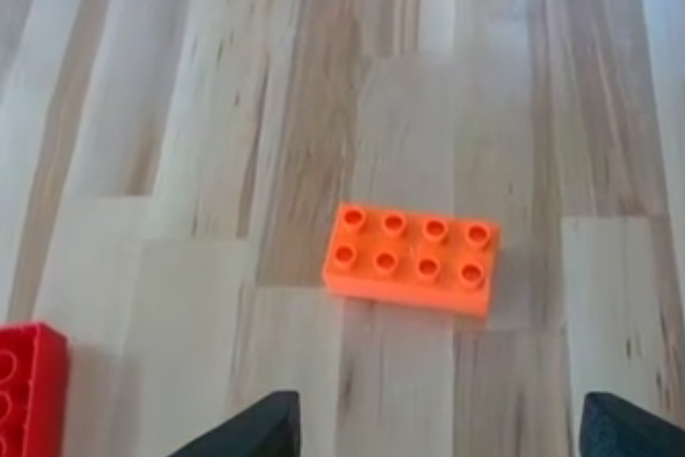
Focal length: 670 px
Q1. If the red block at (7, 408) and the orange block at (412, 260) traded places, would the red block at (7, 408) end up to the left or right of the orange block at (412, 260)?
A1. right

Q2. If pixels are streamed from the bottom row upward, does the red block at (7, 408) arrive before the orange block at (412, 260)?
A2. yes

Q3. If the orange block at (412, 260) slid into the red block at (7, 408), which way would the red block at (7, 408) get knocked from the camera's view, left or right?
A3. left

